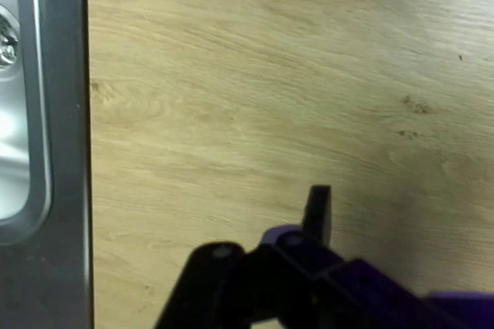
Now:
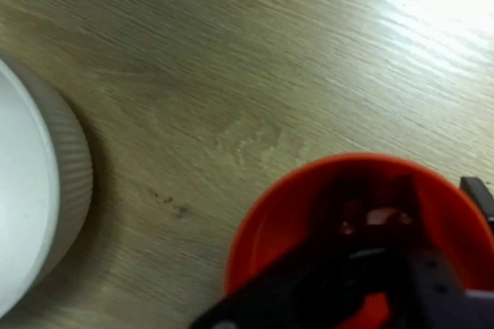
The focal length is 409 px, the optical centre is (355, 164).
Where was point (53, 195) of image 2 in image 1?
out of view
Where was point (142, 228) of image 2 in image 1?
out of view
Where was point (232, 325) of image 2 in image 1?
on the gripper
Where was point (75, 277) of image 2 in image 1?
out of view
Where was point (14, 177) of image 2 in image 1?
out of view
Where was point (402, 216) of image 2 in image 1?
on the gripper
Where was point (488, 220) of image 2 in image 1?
on the gripper
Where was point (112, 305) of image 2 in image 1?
out of view
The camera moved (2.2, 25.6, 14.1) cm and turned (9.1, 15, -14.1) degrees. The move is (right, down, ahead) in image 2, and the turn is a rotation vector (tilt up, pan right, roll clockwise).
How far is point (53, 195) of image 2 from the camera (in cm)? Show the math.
Same point in image 1: out of view, so can't triangulate
Depth ~ 17.4 cm
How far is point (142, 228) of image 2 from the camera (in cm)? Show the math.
Same point in image 1: out of view, so can't triangulate
Depth ~ 23.7 cm
